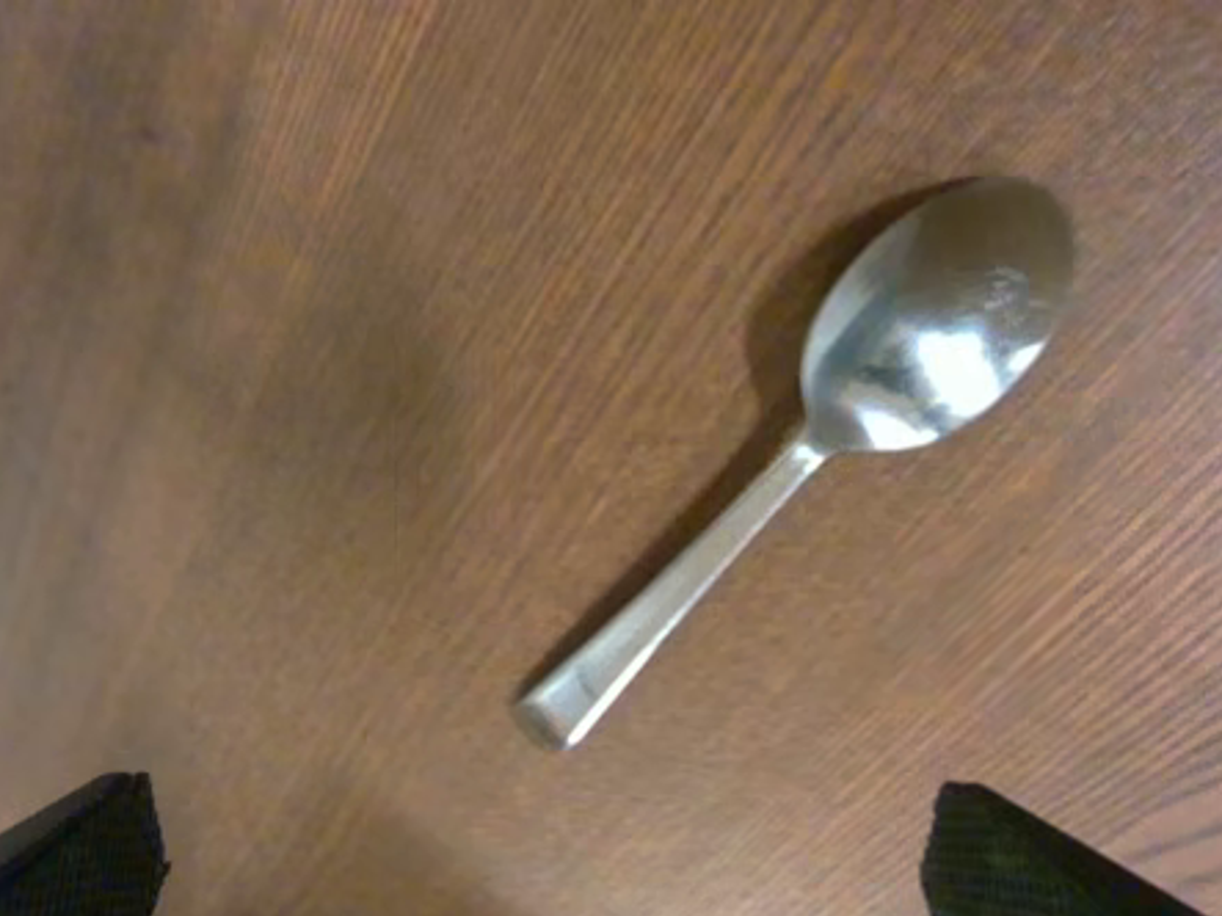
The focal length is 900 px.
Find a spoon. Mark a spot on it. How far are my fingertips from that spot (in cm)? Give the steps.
Where the fingertips would meet: pixel (533, 822), depth ≈ 9.5 cm
Spoon: pixel (933, 326), depth ≈ 18.6 cm
Ahead = object depth - fingertip depth = 18.6 - 9.5 = 9.1 cm
Right of the fingertips ≈ 8.3 cm
Down from the fingertips ≈ -7.0 cm
Total distance = sqrt(ahead^2 + right^2 + down^2) = sqrt(9.1^2 + 8.3^2 + (-7.0)^2) = 14.2 cm
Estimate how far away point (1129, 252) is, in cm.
18.2
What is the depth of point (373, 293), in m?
0.249
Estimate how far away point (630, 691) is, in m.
0.251
